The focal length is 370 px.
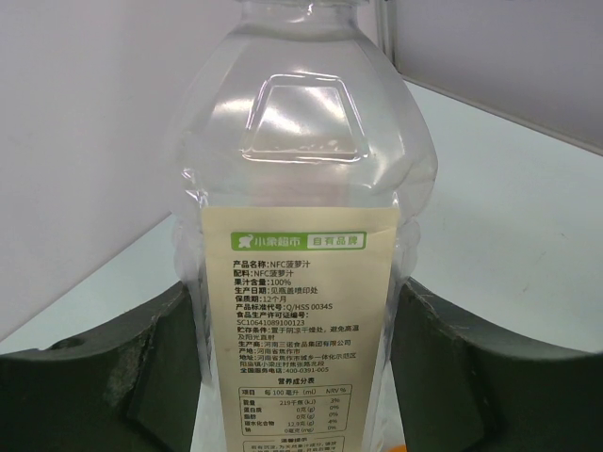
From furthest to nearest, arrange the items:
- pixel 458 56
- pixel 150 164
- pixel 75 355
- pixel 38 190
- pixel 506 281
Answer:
1. pixel 458 56
2. pixel 150 164
3. pixel 38 190
4. pixel 506 281
5. pixel 75 355

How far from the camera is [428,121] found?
694 millimetres

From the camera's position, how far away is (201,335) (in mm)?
120

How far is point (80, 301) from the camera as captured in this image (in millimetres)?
649

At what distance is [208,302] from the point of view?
0.113 meters

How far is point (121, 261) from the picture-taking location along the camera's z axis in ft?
2.238

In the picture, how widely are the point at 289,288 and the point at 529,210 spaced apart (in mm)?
547

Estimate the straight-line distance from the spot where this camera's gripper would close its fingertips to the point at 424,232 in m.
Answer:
0.451

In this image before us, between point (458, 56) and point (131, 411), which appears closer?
point (131, 411)

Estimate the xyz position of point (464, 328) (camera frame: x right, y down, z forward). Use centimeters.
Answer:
(3.6, 2.3, 8.4)

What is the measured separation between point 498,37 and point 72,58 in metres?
0.673

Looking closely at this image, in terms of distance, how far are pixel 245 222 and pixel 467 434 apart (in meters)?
0.071

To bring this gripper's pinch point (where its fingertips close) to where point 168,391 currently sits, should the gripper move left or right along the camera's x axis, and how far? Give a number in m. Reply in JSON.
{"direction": "left", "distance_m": 0.032}

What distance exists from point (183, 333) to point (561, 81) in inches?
28.58

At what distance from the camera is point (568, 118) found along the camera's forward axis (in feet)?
2.051

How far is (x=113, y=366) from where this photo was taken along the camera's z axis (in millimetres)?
66

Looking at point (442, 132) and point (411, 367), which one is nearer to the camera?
point (411, 367)

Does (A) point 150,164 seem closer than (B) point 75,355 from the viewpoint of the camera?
No

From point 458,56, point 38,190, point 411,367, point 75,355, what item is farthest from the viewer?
point 458,56

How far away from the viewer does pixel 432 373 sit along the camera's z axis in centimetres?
8.9

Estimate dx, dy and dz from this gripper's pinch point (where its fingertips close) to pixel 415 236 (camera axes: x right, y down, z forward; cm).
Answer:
(16.6, -0.6, 40.0)

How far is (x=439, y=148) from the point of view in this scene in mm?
649

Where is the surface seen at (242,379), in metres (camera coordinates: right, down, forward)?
(-0.020, 0.049, 0.119)

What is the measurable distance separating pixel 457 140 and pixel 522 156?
10.7cm

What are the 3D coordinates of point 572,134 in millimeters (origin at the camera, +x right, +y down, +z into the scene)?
(465, -164, 632)

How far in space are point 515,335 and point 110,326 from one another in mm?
92

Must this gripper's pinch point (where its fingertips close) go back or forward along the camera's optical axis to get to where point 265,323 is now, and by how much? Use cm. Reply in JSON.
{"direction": "back", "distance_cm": 3.8}
